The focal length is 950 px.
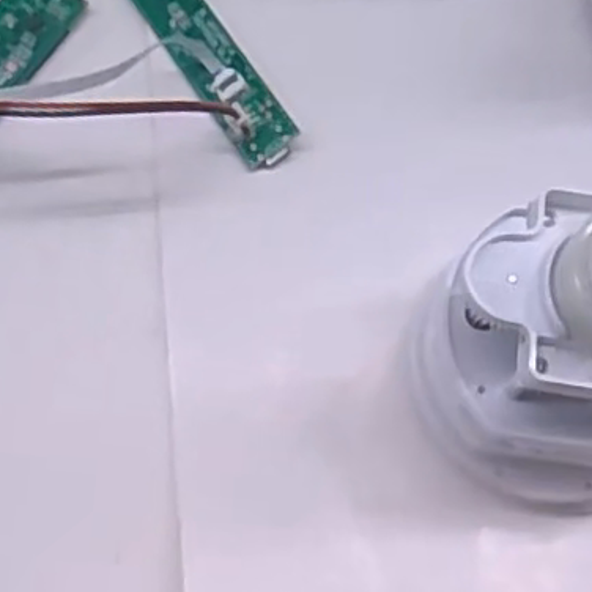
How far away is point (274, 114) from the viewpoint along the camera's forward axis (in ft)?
0.895

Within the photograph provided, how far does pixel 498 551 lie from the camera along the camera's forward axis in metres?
0.242

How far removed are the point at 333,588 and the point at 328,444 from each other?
0.036 meters

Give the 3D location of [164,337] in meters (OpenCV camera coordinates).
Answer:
(-0.036, 0.012, 0.254)

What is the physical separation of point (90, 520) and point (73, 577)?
0.049 feet

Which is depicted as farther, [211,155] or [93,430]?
[211,155]

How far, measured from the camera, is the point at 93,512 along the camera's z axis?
0.240 meters

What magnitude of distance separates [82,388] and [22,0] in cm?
12.0

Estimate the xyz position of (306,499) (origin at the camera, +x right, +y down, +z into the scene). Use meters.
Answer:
(0.002, 0.052, 0.240)

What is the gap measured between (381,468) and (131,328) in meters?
0.076

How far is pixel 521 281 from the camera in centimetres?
20.4

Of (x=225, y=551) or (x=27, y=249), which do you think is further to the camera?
(x=27, y=249)

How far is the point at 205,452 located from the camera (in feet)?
0.796

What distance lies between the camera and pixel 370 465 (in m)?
0.246

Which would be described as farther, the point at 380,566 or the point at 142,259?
the point at 142,259

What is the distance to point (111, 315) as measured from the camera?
257 mm

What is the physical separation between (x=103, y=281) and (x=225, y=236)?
3.6 cm

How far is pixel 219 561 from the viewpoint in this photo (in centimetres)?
23.0

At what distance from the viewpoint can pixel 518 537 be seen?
0.800ft

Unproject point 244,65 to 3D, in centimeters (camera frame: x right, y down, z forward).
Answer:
(-1.5, -6.6, 27.7)
